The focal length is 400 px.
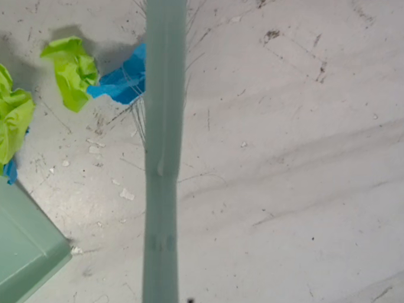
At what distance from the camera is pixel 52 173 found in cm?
23.5

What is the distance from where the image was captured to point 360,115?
29.0 centimetres

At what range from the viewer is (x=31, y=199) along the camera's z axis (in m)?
0.24

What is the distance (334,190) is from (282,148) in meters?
0.06

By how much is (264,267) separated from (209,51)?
15.6 centimetres

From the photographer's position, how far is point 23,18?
201 mm

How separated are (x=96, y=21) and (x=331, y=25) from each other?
14.9cm

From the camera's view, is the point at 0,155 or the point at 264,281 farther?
the point at 264,281

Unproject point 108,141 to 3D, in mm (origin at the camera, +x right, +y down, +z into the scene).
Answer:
(-58, -6, 239)

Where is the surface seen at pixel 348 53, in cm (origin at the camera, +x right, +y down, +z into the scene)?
(9.4, -6.2, 27.0)

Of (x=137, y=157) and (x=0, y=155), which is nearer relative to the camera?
(x=0, y=155)

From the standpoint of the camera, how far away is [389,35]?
275 millimetres

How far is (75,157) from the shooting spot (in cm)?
23.6

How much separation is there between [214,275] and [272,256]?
0.04 meters

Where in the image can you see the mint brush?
(166, 36)

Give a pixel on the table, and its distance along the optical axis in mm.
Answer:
[393, 67], 285 mm

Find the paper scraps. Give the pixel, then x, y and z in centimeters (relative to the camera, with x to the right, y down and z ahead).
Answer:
(70, 70), at (-7.3, -4.2, 21.2)

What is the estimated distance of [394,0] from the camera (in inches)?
10.53

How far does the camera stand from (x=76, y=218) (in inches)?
9.82

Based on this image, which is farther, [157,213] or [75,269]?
[75,269]
